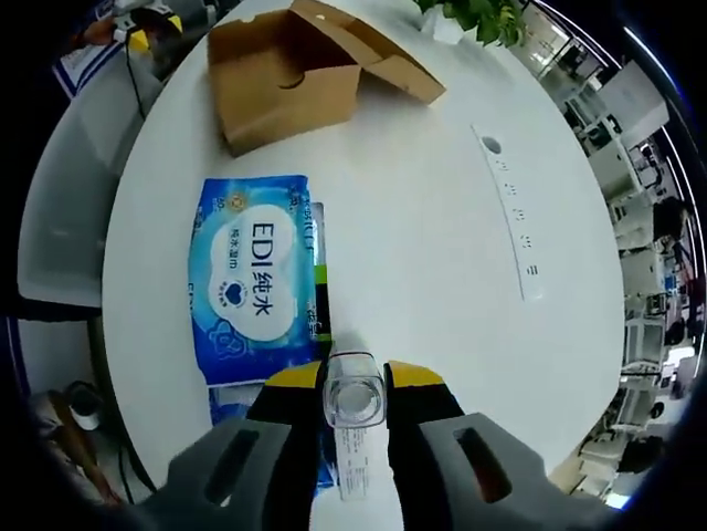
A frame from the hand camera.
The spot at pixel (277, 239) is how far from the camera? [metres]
0.180 metres
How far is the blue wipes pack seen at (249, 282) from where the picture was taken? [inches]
6.6 inches
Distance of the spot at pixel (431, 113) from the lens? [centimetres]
29.6 centimetres
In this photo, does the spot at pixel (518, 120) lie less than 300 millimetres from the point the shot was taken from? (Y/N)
N
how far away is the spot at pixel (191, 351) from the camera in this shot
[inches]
7.1 inches
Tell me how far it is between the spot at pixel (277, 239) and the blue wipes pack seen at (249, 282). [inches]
1.6 inches
